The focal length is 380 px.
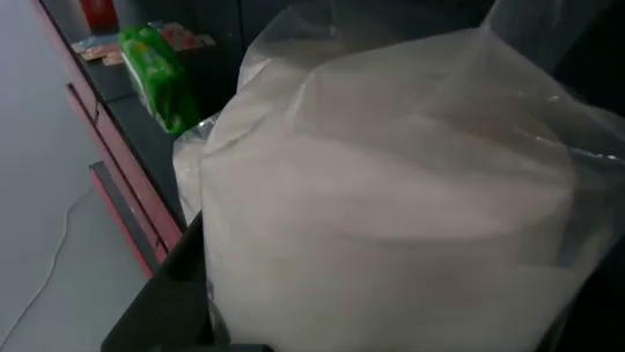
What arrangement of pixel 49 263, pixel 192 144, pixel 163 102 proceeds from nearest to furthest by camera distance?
pixel 192 144 → pixel 163 102 → pixel 49 263

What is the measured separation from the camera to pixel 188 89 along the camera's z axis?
0.581 meters

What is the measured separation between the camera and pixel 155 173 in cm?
57.3

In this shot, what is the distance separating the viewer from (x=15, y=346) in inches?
46.57

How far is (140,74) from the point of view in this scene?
0.565 m

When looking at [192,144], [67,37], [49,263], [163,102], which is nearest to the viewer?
[192,144]

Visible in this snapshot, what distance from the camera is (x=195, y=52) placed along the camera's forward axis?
70.2 centimetres

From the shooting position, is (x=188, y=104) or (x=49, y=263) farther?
(x=49, y=263)

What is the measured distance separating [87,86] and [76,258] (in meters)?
0.880

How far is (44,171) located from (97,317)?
554 millimetres

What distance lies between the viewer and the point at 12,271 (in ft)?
4.181

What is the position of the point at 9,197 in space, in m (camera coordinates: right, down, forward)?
(-1.014, 0.072, 1.324)

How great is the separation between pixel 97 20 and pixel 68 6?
0.439ft

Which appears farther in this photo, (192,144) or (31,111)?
(31,111)

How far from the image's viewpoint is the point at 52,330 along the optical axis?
121.2 cm

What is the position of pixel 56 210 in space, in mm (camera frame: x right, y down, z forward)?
(-904, 121, 1384)

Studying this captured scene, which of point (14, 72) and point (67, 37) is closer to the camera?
point (67, 37)

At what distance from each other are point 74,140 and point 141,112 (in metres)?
1.015

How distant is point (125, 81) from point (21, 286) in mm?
998

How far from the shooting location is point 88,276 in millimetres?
1298

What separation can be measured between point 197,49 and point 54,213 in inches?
40.47

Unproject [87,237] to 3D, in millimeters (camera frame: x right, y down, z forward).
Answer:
(-783, 216, 1357)

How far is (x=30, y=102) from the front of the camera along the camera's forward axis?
1.383 m
